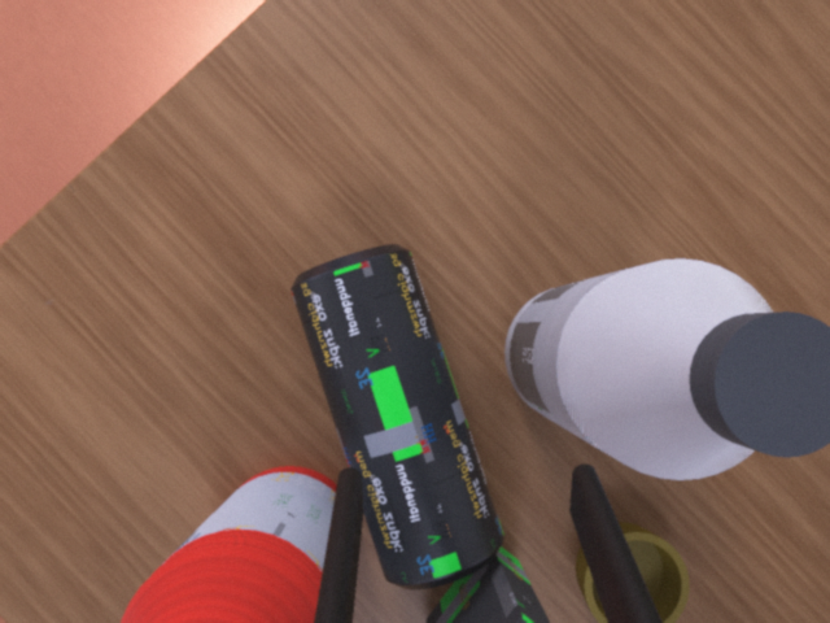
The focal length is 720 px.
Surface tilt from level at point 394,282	37°
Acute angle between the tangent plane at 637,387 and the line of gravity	27°
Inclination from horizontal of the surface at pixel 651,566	0°
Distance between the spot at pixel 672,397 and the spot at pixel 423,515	13 centimeters
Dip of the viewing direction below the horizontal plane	88°
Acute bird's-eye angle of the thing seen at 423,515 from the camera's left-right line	72°
